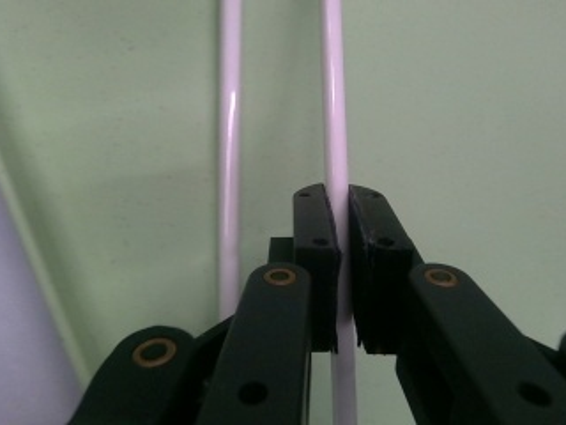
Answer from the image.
Q1. Taking 5.6 centimetres as the threshold, is point column 11, row 176 beyond it from the camera?
A1. yes

Q2. Point column 519, row 43 is it farther from camera than point column 275, row 195?
A2. yes

Q3. Which is more close to camera, point column 239, row 23 or point column 53, row 68?
A3. Should be point column 53, row 68.

Q4. depth of point column 345, row 271
Round it.
A4. Close to 9 centimetres.

Q5. What's the range from the camera to point column 22, row 310? Round it.
A5. About 10 centimetres.

Q6. how far is point column 345, row 271 from point column 239, row 23 in real life
Round it.
A6. That's roughly 9 centimetres.

